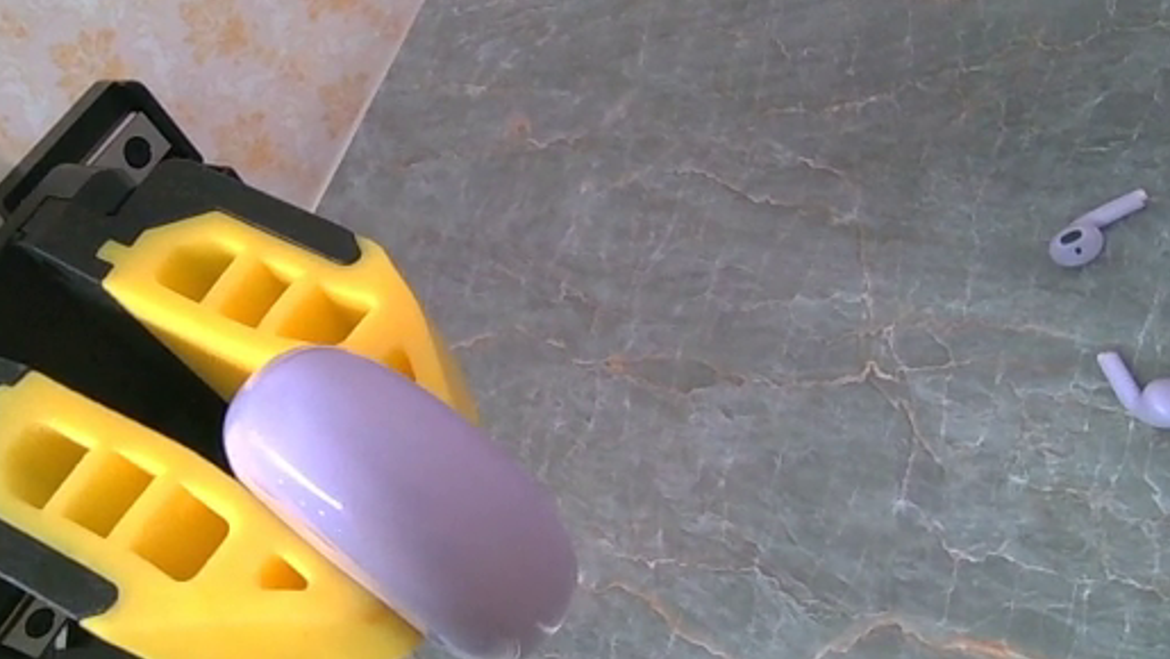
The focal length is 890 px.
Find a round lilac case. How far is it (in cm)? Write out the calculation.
Position in the image: (364, 460)
Edge pixels: (260, 370), (558, 626)
Size in the image = √((558 − 260)² + (626 − 370)²) = 393 px
Actual size ≈ 4.7 cm
Depth = focal length × actual size ÷ size in the image = 890 × 4.7 ÷ 393 = 10.6 cm
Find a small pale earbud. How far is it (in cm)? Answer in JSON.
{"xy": [1075, 244], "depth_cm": 29.0}
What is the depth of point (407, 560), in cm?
9.9
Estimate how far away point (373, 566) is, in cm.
10.1
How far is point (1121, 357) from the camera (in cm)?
28.3
